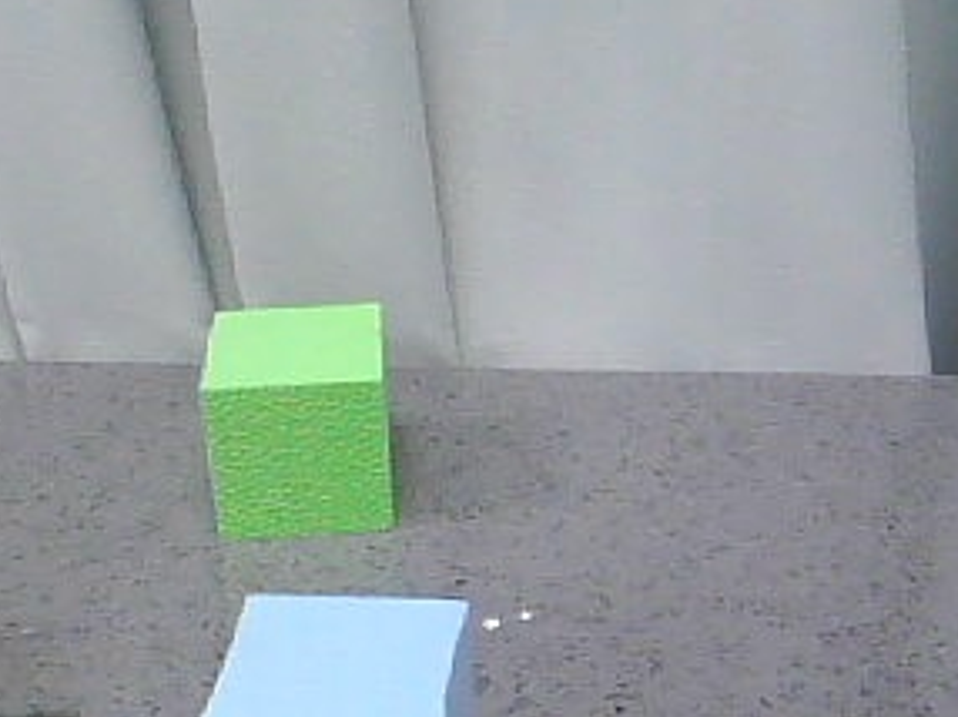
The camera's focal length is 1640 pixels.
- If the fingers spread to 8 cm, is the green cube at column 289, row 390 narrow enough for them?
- Yes
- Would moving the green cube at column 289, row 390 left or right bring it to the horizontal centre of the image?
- Right
